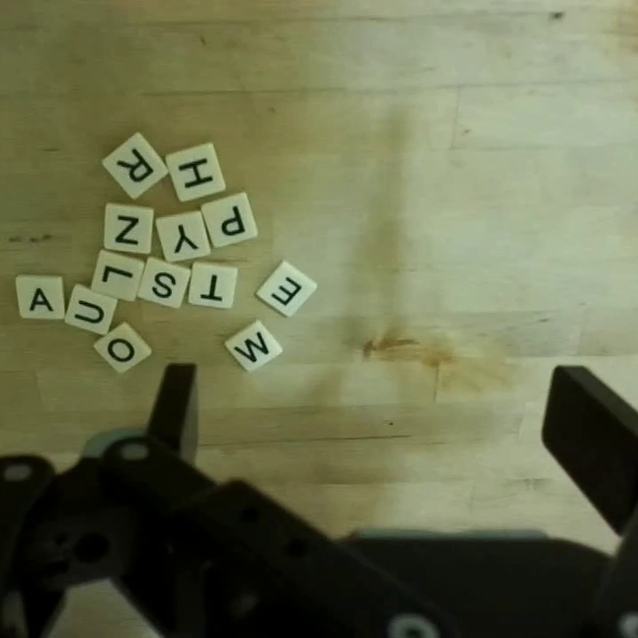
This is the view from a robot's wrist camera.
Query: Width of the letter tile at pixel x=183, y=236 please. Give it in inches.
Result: Something like 0.7 inches.
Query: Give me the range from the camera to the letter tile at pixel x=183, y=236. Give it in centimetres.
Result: 25.8 centimetres from the camera.
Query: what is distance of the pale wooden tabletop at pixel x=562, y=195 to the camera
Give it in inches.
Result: Around 10.0 inches.
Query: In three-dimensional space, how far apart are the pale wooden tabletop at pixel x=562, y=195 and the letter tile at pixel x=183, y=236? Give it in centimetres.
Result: approx 14.9 centimetres
